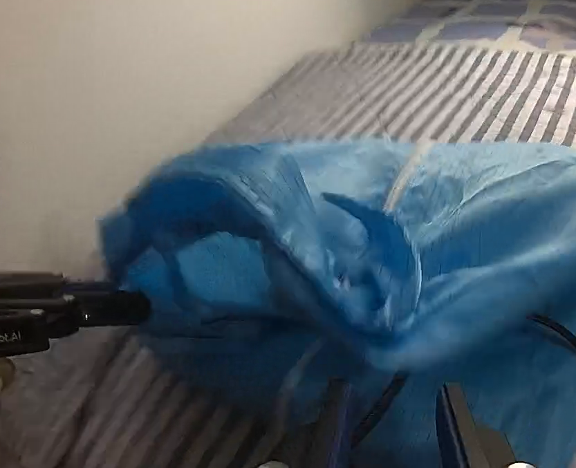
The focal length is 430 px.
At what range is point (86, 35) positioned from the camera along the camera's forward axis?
46.9cm

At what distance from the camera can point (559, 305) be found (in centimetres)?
22.3

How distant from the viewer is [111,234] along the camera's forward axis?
302 millimetres

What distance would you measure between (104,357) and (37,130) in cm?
29.6

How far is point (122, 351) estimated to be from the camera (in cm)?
37.3

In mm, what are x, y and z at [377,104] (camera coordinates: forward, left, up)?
(535, -112, 172)

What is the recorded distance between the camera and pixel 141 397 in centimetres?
33.4

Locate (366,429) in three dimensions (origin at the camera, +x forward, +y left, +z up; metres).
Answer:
(0.228, -0.043, -0.115)

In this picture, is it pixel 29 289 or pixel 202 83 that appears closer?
pixel 29 289

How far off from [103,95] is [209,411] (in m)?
0.43

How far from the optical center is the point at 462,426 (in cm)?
8.4

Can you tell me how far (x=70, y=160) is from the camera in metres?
0.51

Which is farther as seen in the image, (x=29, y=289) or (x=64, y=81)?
(x=64, y=81)

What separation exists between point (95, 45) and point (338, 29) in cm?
48.9

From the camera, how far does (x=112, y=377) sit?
35.8cm

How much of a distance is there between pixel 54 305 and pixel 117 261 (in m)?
0.07

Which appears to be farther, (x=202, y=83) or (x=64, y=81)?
(x=202, y=83)

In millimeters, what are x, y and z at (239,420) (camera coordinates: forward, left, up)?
(280, 39, -129)

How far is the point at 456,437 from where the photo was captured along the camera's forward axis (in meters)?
0.08

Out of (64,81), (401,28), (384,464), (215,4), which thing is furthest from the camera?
(401,28)

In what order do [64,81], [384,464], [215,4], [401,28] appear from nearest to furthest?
[384,464], [64,81], [215,4], [401,28]

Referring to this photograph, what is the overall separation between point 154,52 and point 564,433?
2.053 ft

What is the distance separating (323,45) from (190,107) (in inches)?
12.27
